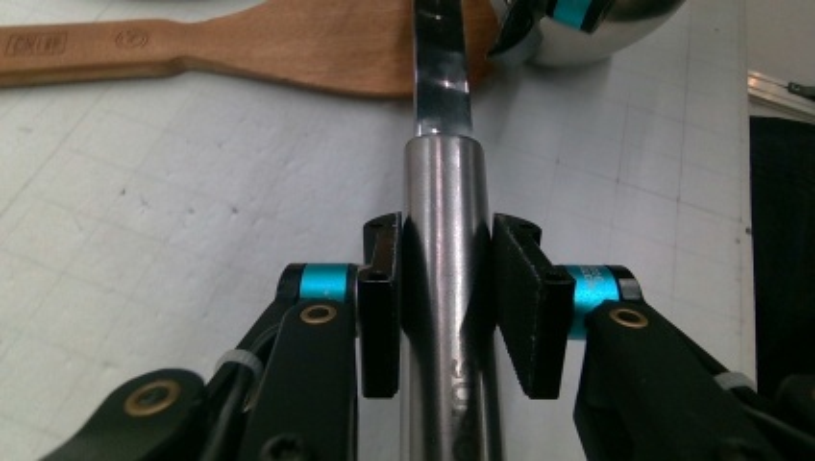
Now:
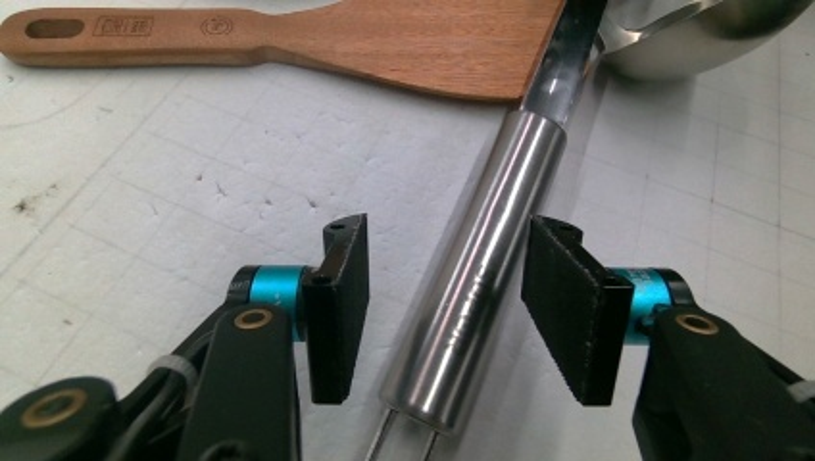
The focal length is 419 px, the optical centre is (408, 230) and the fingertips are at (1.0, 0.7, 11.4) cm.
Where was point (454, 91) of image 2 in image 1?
[369, 90]
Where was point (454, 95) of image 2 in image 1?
[369, 93]
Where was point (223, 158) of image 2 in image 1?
[146, 171]
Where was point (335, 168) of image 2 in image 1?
[255, 173]
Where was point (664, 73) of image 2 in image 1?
[574, 60]
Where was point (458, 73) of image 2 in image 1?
[373, 72]
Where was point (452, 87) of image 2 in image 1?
[367, 86]
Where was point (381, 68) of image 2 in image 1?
[298, 71]
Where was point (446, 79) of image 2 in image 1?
[361, 78]
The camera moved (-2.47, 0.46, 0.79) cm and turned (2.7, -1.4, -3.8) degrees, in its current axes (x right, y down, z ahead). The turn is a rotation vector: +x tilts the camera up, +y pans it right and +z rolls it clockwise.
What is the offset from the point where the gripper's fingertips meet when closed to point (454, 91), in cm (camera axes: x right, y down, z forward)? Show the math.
In image 1: (369, 90)
Lens distortion: small
With the camera's turn undone = (369, 90) rotated by (-2.7, 1.4, 3.8) degrees = (388, 110)
Parallax in x = 388 - 454 = -66 px
Pixels from centre = 388 - 408 = -20 px
Depth = (focal length * move right - pixels from centre * move ahead) / parallax = (419 * (-2.47) - (-20) * 0.79) / (-66) = (-1034.93 - (-15.8)) / (-66) = -1019.13 / (-66) = 15.4 cm
Right of the camera = (x - centre x) * depth / focal length = (454 - 408) * 15.4 / 419 = 1.7 cm
Down from the camera = (y - centre y) * depth / focal length = (91 - 230) * 15.4 / 419 = -5.1 cm
From the fingertips = (right, down, depth) - fingertips = (1.7, -5.1, 15.4) - (1.0, 0.7, 11.4) = (0.7, -5.8, 4.0) cm
Is that point where the fingertips would close? no
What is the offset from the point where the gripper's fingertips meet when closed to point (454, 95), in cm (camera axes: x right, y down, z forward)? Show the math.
In image 1: (369, 93)
Lens distortion: small
With the camera's turn undone = (369, 93) rotated by (-2.7, 1.4, 3.8) degrees = (388, 113)
Parallax in x = 388 - 454 = -66 px
Pixels from centre = 388 - 408 = -20 px
Depth = (focal length * move right - pixels from centre * move ahead) / parallax = (419 * (-2.47) - (-20) * 0.79) / (-66) = (-1034.93 - (-15.8)) / (-66) = -1019.13 / (-66) = 15.4 cm
Right of the camera = (x - centre x) * depth / focal length = (454 - 408) * 15.4 / 419 = 1.7 cm
Down from the camera = (y - centre y) * depth / focal length = (95 - 230) * 15.4 / 419 = -5.0 cm
From the fingertips = (right, down, depth) - fingertips = (1.7, -5.0, 15.4) - (1.0, 0.7, 11.4) = (0.7, -5.7, 4.0) cm
Is that point where the fingertips would close? no
